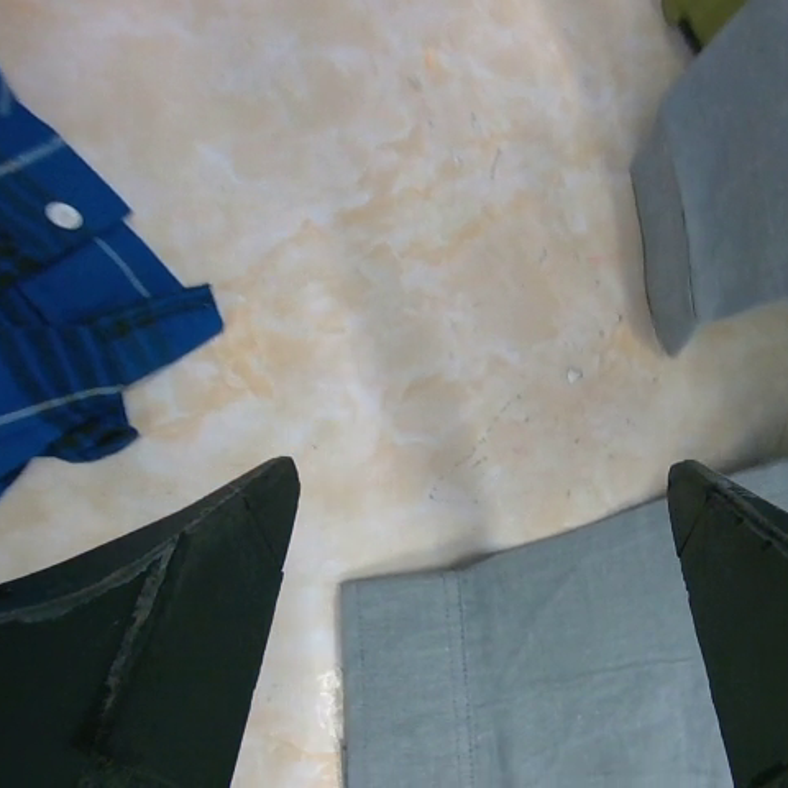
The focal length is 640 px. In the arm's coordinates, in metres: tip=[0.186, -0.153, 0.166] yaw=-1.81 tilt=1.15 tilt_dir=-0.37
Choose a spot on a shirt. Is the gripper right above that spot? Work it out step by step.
Shirt: at (64, 311)
Spot straight below the gripper: (395, 520)
Error right in the image ≈ -0.141 m
Error up in the image ≈ 0.080 m
Image right, in the arm's axes = (cos(yaw), sin(yaw)) = (cos(-1.81), sin(-1.81)) = (-0.237, -0.972)
Image up, in the arm's axes = (-sin(yaw), cos(yaw)) = (0.972, -0.237)
Move = error right × image right + error up × image up = -0.141 × (-0.237, -0.972) + 0.080 × (0.972, -0.237) = (0.111, 0.118) m
Target = tip + move = (0.186, -0.153) + (0.111, 0.118) = (0.297, -0.035) m
Length of the move = √(0.111² + 0.118²) = 0.162 m
Lined up (within 0.02 m)? 0.162 ≥ 0.02, so no
